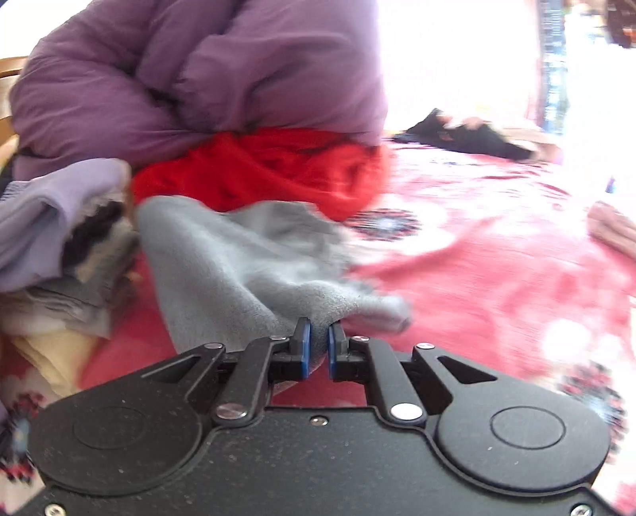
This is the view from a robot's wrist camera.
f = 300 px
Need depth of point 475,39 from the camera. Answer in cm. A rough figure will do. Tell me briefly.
Somewhere near 149 cm.
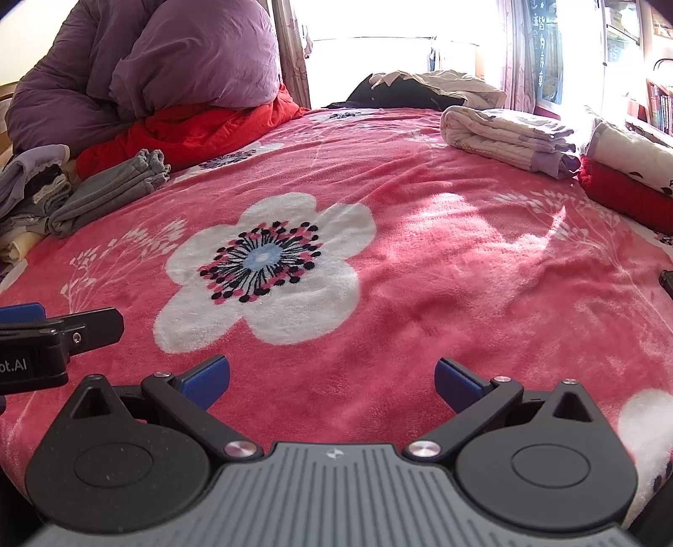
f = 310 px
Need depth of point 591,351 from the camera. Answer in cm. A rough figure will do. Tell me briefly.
Somewhere near 17 cm.
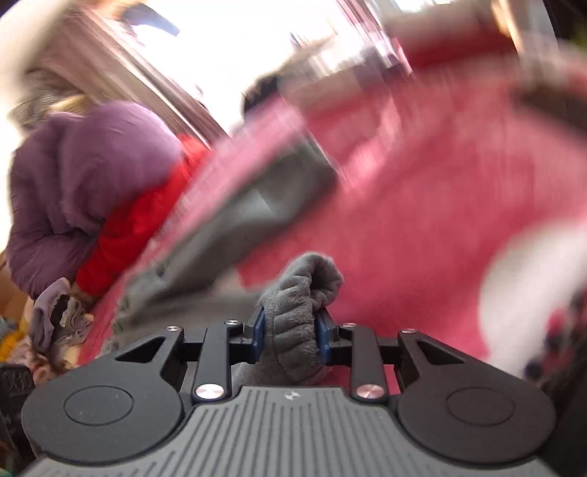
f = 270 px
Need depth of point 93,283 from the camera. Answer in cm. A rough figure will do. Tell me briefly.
Somewhere near 69 cm.
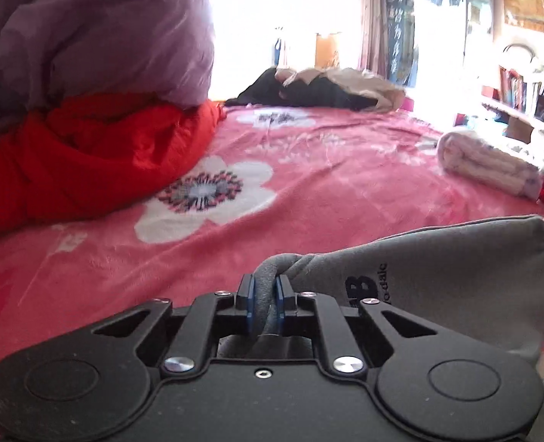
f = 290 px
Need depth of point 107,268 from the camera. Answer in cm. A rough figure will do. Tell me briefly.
Somewhere near 24 cm.
